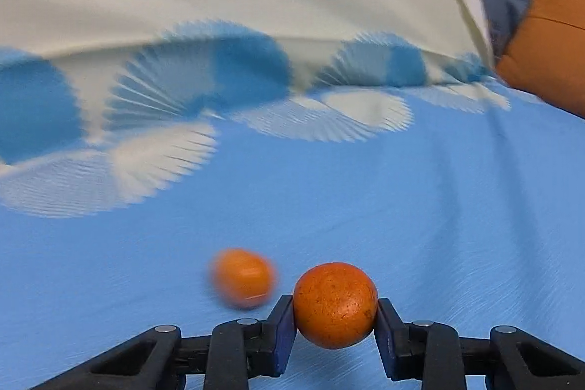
object width the smaller orange fruit at pixel [335, 306] (cm) = 2.9
the smaller orange fruit at pixel [335, 306]/the blurred twin fruit at pixel [243, 278] farther from lens = blurred twin fruit
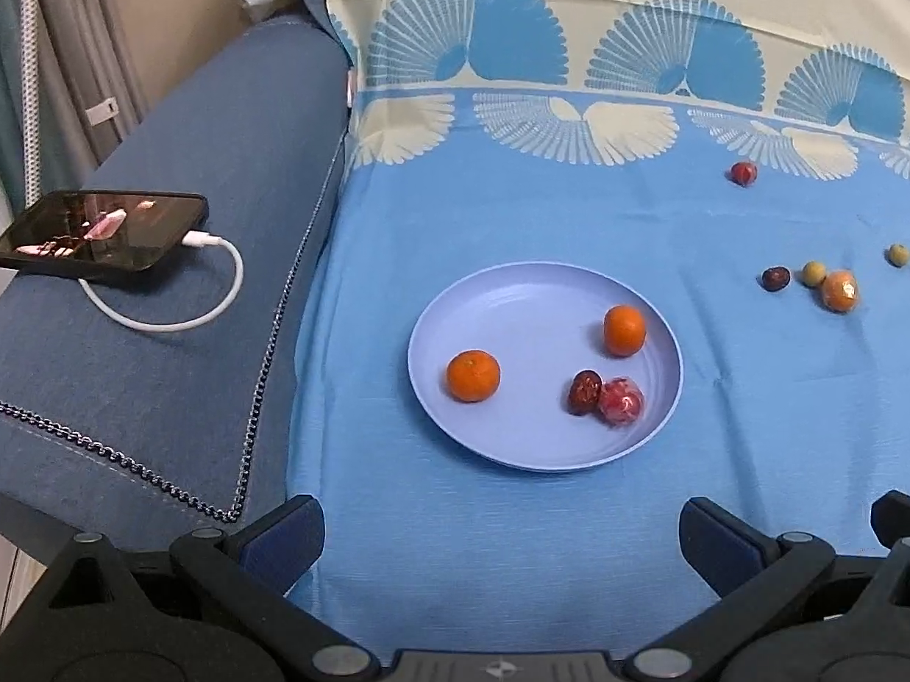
object width the plate (cm) = 19.7
the date/the blue cloth farther from lens = blue cloth
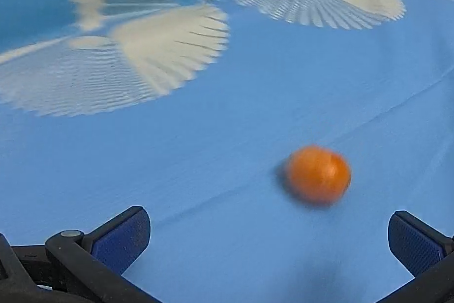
object width the orange fruit (cm) = 4.2
